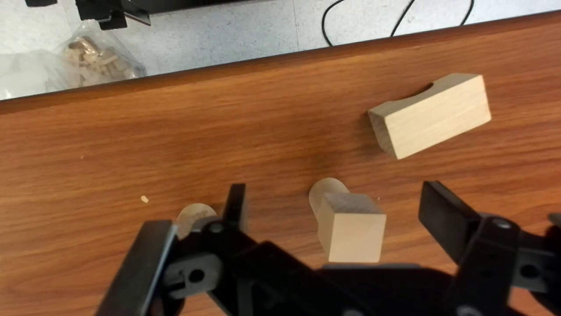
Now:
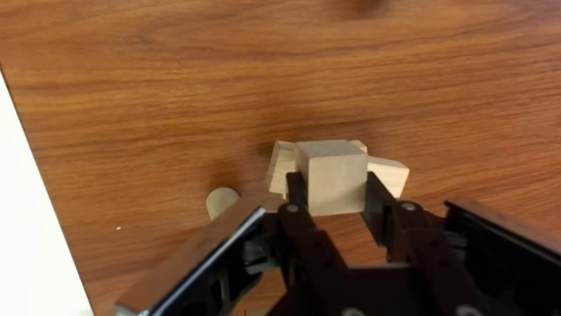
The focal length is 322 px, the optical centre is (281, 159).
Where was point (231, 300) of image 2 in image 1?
on the gripper
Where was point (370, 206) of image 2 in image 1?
on the gripper
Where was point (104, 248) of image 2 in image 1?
out of view
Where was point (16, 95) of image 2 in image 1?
out of view
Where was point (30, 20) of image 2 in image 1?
out of view
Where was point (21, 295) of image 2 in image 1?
out of view
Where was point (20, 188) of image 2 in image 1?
out of view
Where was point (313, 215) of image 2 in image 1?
on the gripper
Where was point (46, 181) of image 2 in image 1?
out of view
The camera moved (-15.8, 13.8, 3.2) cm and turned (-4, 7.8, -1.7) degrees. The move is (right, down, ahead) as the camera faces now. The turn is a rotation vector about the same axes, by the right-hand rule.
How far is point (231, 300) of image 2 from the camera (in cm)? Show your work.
In image 1: it moves with the camera, so can't triangulate
Estimated depth ~ 10.3 cm
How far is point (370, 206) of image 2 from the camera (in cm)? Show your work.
In image 1: it moves with the camera, so can't triangulate
Estimated depth ~ 14.0 cm
